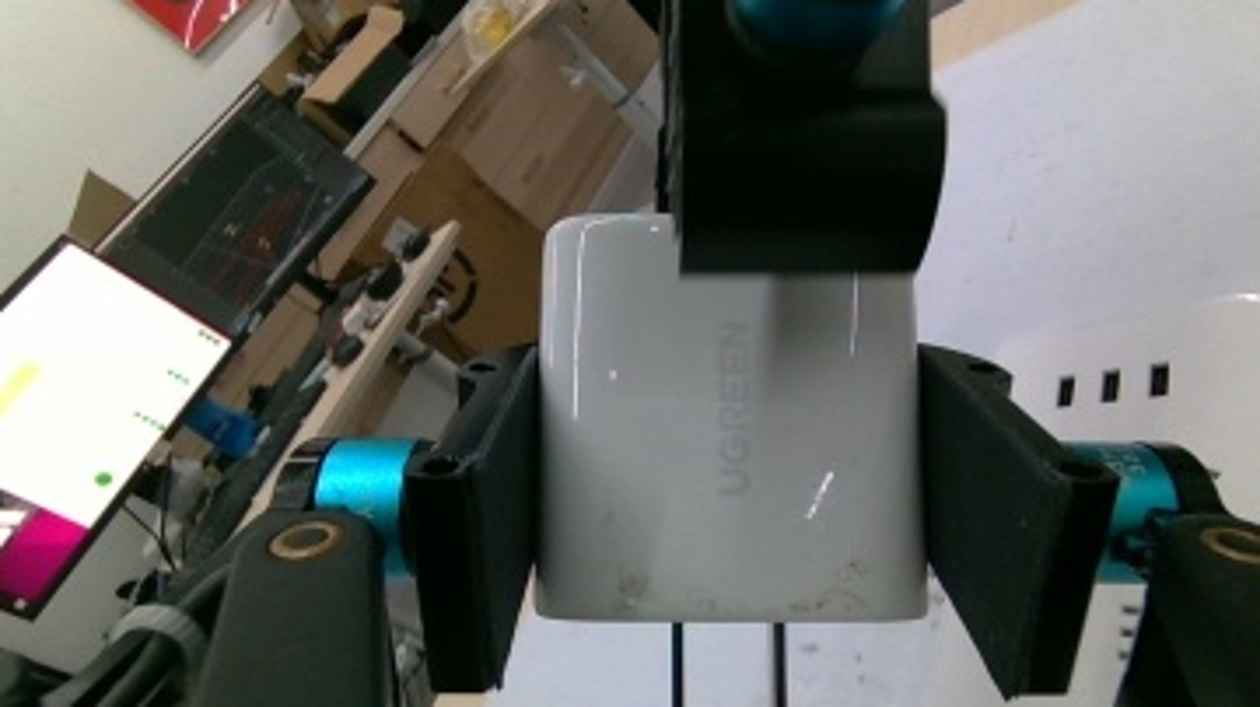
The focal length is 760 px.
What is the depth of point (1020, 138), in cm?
39.4
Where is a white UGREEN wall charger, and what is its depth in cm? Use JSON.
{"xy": [726, 383], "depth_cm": 8.4}
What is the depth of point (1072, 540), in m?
0.06
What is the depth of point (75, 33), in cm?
216.2
